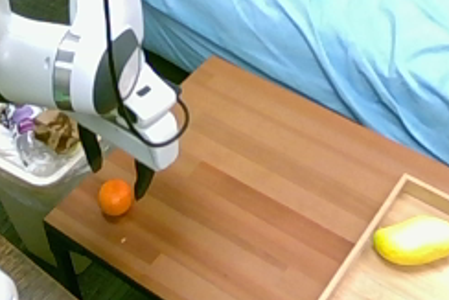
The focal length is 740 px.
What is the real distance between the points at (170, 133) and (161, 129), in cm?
1.9
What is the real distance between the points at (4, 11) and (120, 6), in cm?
13.5
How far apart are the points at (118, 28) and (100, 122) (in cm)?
20.5
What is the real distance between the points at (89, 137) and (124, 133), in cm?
9.8
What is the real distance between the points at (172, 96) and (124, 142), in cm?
10.3
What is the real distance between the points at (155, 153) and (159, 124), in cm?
4.1
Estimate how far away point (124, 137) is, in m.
0.986
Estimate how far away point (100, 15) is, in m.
0.826
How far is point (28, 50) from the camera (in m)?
0.810
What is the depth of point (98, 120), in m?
1.006
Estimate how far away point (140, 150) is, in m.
0.977
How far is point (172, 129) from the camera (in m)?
0.953
